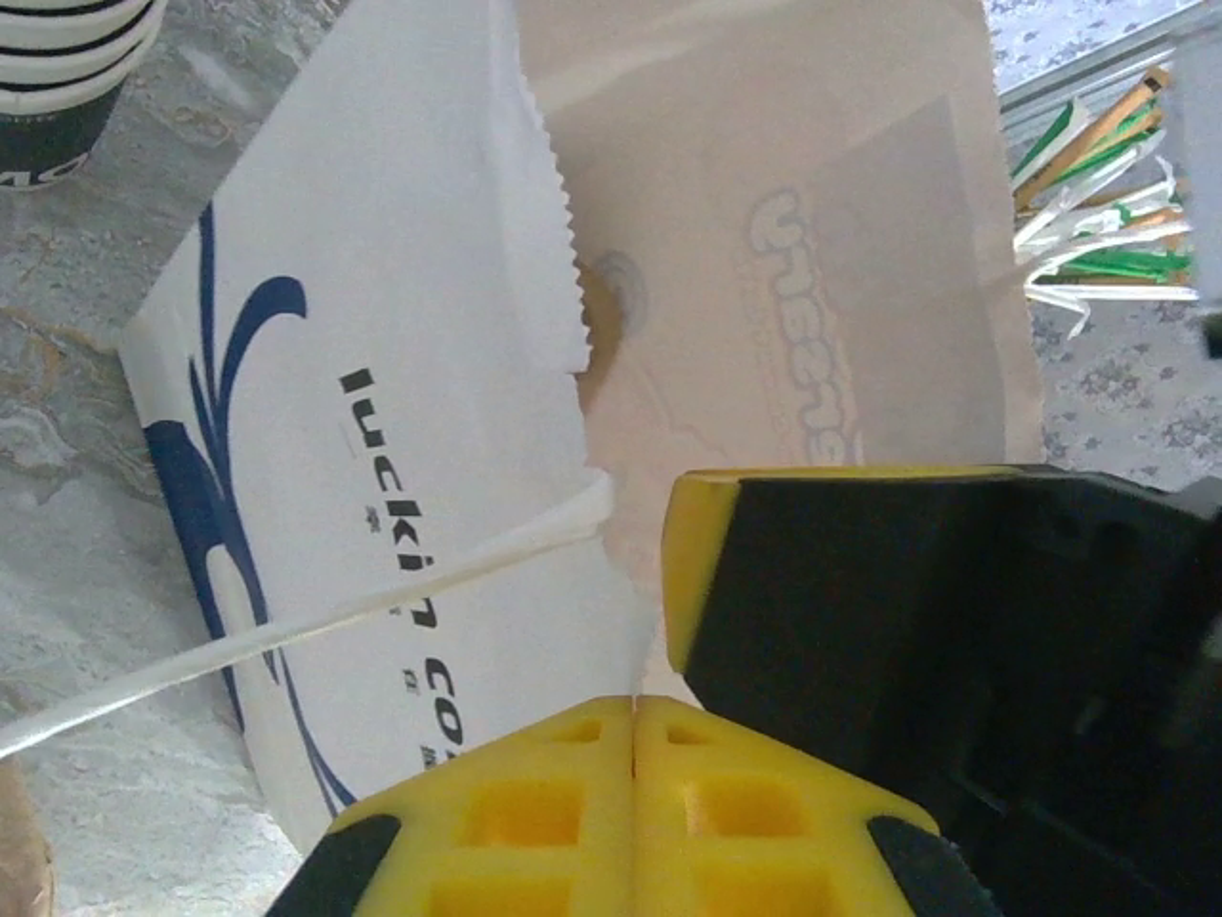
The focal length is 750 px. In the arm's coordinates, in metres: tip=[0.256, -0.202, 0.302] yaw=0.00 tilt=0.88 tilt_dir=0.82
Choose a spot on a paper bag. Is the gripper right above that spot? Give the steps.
Paper bag: at (354, 348)
Going straight down, the gripper lands at: (204, 629)
Gap right in the image ~ -0.012 m, after correcting for the viewing angle (in raw pixels, the point is right of the landing spot)
Gap up in the image ~ 0.067 m
Image right, in the arm's axes = (cos(yaw), sin(yaw)) = (cos(0.00), sin(0.00)) = (1.000, 0.000)
Image up, in the arm's axes = (-sin(yaw), cos(yaw)) = (0.000, 1.000)
Move = gap right * image right + gap up * image up = -0.012 * (1.000, 0.000) + 0.067 * (0.000, 1.000) = (-0.012, 0.067) m
Goal = tip + move = (0.256, -0.202) + (-0.012, 0.067) = (0.244, -0.135) m
Distance to move = sqrt((-0.012)**2 + 0.067**2) = 0.068 m
Lined up (within 0.02 m)? 0.068 >= 0.02, so no
